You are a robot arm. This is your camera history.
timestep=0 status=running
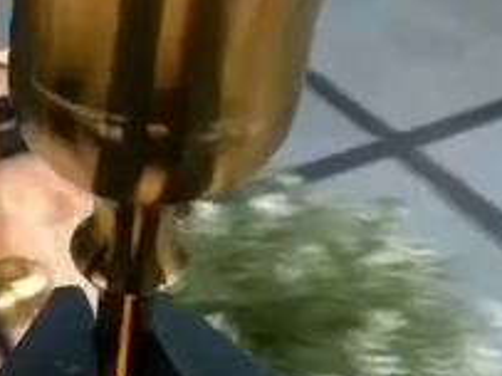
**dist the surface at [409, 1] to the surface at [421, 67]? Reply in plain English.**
Somewhere around 0.41 meters.

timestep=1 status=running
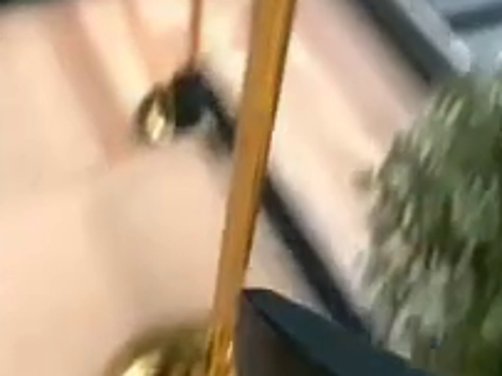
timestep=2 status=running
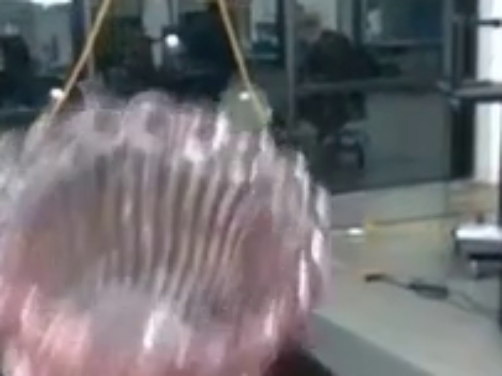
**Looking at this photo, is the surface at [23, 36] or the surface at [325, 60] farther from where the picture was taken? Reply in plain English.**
I'd go with the surface at [325, 60].

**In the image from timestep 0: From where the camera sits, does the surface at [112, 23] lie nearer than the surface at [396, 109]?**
yes

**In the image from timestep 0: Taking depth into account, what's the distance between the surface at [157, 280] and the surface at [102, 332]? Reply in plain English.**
0.01 meters

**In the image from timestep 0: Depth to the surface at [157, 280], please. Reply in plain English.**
Approximately 0.10 meters.

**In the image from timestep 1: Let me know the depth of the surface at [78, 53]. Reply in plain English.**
Its depth is about 0.55 meters.

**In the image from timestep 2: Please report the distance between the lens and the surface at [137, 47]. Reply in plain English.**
Roughly 4.57 meters from the viewpoint.

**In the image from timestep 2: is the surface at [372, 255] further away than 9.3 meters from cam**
no

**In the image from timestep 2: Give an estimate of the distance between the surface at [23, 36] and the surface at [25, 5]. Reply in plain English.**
I'd say 0.16 meters.

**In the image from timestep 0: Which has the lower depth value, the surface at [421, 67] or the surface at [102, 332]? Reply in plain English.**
I'd say the surface at [102, 332].

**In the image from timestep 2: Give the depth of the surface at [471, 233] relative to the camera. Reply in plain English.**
Its depth is about 4.54 meters.

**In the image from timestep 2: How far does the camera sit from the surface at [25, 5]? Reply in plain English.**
4.26 meters or so.

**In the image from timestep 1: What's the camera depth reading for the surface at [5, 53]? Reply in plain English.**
Its depth is about 0.54 meters.

